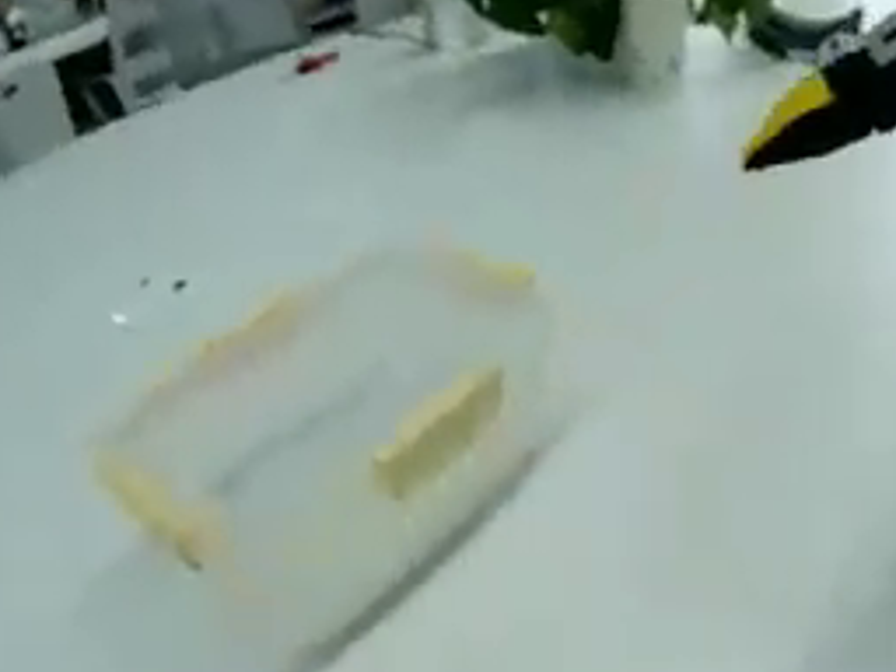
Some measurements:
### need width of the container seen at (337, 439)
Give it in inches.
5.1

